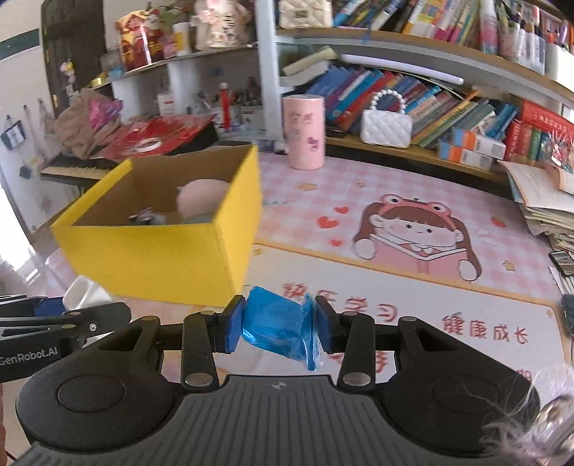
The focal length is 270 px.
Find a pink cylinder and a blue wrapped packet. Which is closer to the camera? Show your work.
Pink cylinder: pixel (304, 133), depth ≈ 53.3 cm
Blue wrapped packet: pixel (278, 330), depth ≈ 12.8 cm
Comparison: 12.8 < 53.3
Closer to the camera: blue wrapped packet
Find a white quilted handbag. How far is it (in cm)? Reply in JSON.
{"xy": [386, 129], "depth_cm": 56.6}
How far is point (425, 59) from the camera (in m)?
0.511
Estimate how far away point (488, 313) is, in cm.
25.2
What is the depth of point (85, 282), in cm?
15.4
